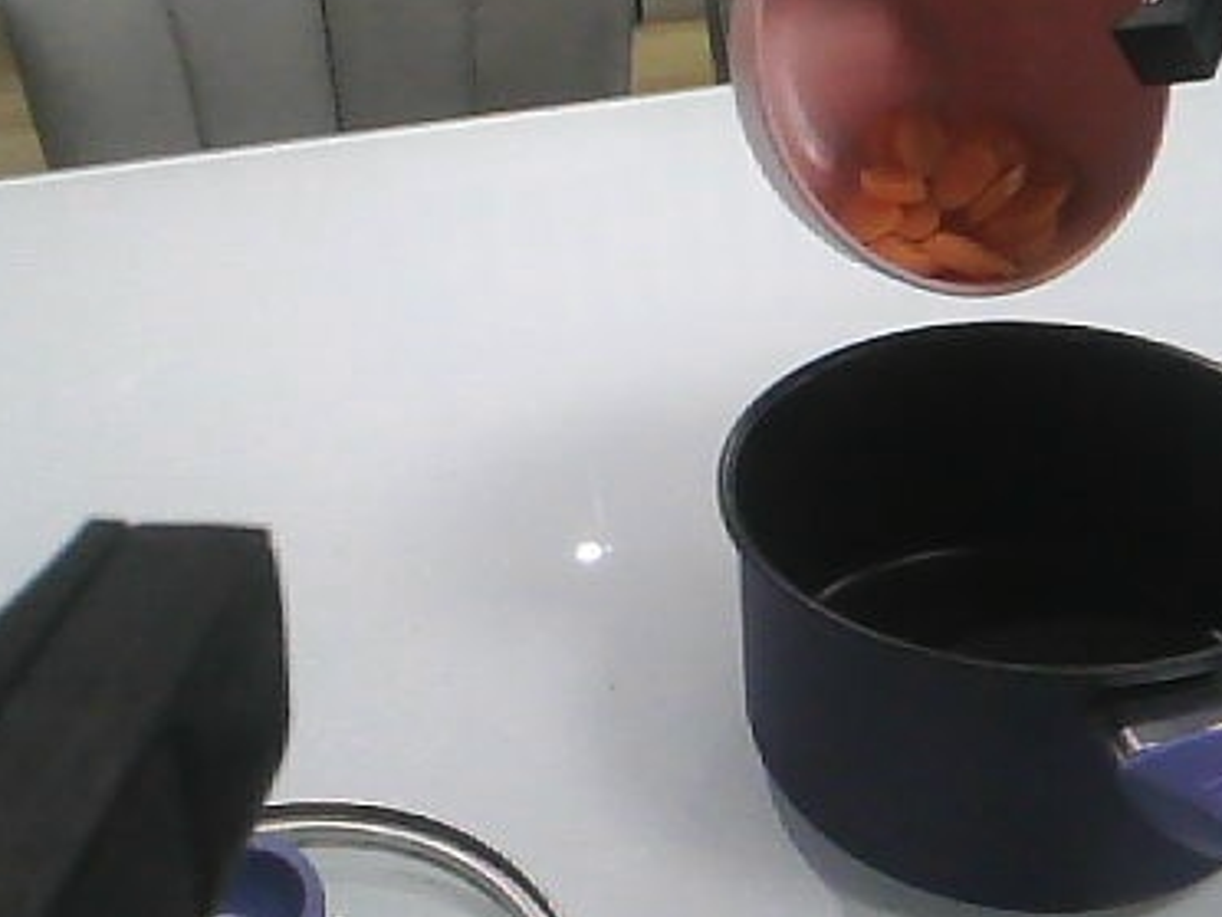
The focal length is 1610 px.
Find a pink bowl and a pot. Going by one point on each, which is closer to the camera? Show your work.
Pink bowl: at (872, 11), depth ≈ 47.9 cm
Pot: at (1023, 537), depth ≈ 53.6 cm
Compare the depths: 47.9 < 53.6
Closer: pink bowl
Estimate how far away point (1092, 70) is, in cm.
46.1
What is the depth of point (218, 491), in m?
0.60
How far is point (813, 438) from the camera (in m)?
0.50
